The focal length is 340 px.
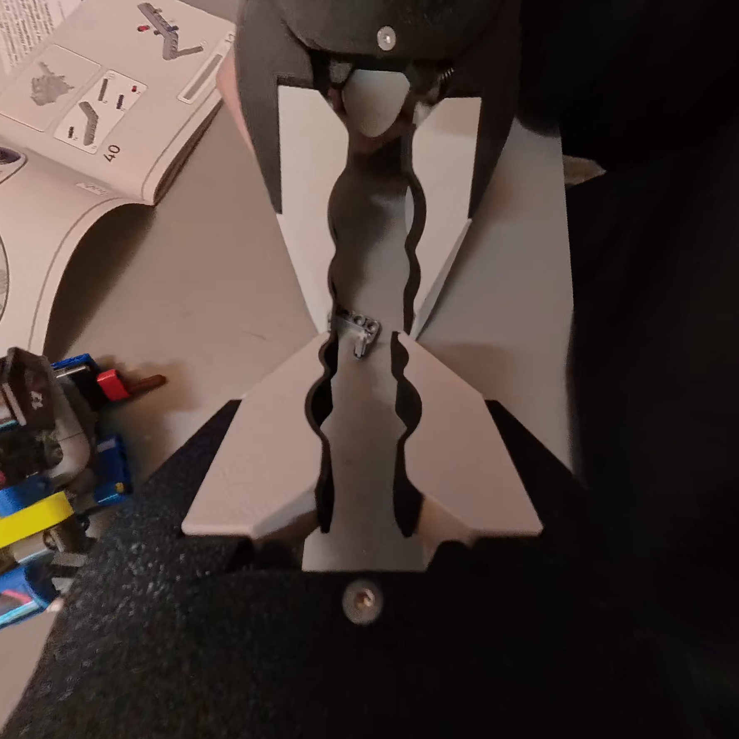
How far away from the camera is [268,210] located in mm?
193

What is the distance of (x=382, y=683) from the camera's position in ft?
0.138

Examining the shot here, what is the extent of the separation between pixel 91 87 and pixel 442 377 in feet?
0.853

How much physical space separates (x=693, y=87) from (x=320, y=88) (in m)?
0.200

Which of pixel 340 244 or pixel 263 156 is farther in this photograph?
pixel 340 244

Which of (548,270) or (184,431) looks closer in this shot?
(184,431)

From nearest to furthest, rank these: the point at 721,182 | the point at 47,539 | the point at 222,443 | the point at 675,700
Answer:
the point at 675,700 → the point at 222,443 → the point at 47,539 → the point at 721,182

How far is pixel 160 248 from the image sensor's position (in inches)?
7.23

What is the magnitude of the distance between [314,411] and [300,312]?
0.098 meters

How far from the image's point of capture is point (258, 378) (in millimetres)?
175

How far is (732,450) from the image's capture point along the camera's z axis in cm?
11.8

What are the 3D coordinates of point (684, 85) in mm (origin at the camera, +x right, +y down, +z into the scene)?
(165, -149, 178)

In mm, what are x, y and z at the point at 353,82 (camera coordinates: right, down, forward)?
(-6, -111, 130)

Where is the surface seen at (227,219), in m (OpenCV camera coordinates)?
(-0.081, -0.085, 0.190)

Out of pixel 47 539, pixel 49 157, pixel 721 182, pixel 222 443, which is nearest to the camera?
pixel 222 443

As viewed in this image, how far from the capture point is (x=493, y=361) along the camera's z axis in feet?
0.612

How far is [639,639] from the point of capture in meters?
0.056

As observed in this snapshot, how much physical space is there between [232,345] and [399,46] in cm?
14.1

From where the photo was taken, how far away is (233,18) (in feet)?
0.709

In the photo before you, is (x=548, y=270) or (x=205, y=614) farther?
(x=548, y=270)

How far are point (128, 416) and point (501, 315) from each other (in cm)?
20.4

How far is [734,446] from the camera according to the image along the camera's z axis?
0.385 ft

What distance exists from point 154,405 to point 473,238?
7.78 inches
